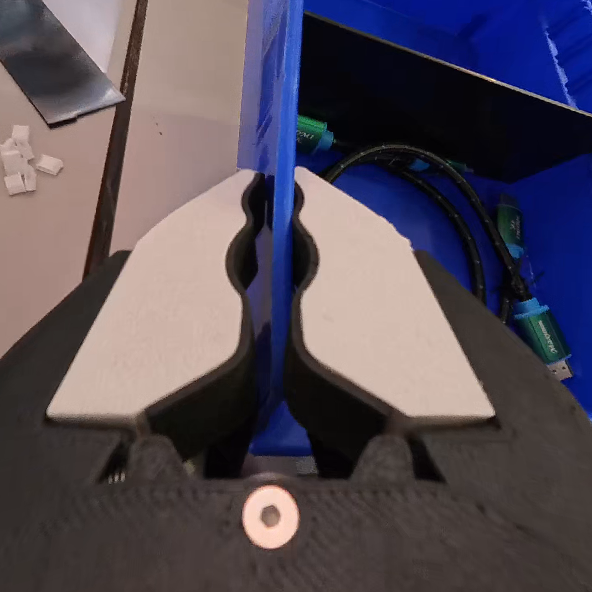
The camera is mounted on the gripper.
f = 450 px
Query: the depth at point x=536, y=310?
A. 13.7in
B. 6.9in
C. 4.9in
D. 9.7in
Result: D
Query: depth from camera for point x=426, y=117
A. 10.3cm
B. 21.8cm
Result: B
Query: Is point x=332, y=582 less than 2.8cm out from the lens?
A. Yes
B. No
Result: B
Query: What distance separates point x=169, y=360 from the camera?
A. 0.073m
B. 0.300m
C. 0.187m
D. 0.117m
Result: A
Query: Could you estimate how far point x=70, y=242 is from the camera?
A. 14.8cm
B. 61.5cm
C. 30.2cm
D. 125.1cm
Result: C
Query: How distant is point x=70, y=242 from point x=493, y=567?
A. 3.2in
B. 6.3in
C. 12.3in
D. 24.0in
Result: C
